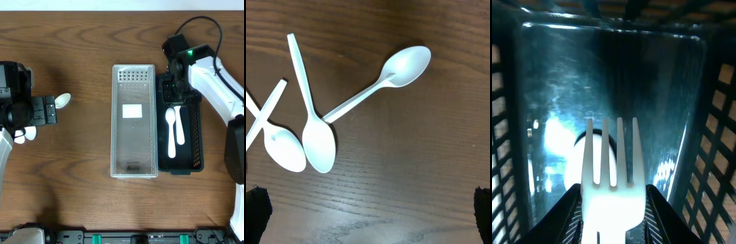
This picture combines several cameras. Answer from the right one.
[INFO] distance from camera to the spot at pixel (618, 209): 8.9 cm
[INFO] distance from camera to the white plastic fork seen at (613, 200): 8.8 cm
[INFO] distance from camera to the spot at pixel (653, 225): 8.1 cm
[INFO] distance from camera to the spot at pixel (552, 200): 16.9 cm
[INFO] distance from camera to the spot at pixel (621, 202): 8.8 cm
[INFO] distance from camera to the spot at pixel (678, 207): 16.7 cm
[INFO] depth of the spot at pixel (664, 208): 7.4 cm
